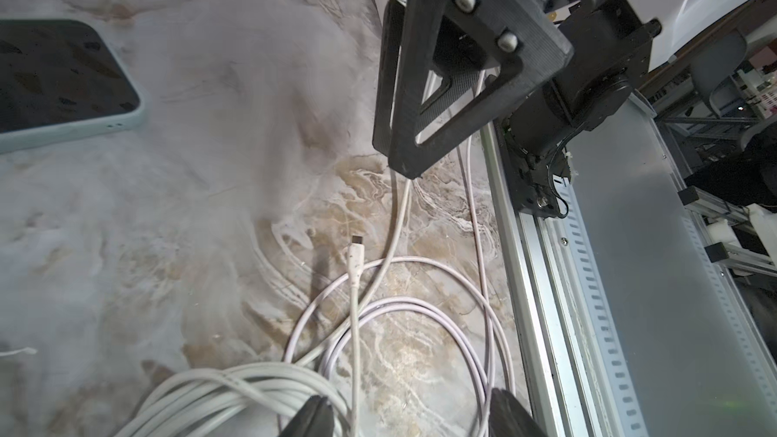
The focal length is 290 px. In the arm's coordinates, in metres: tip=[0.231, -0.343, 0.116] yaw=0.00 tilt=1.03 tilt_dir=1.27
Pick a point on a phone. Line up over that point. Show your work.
Phone: at (71, 95)
Spot straight below the gripper: (340, 408)
Offset right in the image ≈ -0.173 m
Offset up in the image ≈ 0.147 m
Image right, in the arm's axes = (cos(yaw), sin(yaw)) = (cos(0.00), sin(0.00)) = (1.000, 0.000)
Image up, in the arm's axes = (-sin(yaw), cos(yaw)) = (0.000, 1.000)
Move = offset right × image right + offset up × image up = -0.173 × (1.000, 0.000) + 0.147 × (0.000, 1.000) = (-0.173, 0.147) m
Goal = tip + move = (0.231, -0.343) + (-0.173, 0.147) = (0.058, -0.196) m
Distance to move = √((-0.173)² + 0.147²) = 0.227 m
Already lined up (within 0.02 m)? 0.227 ≥ 0.02, so no
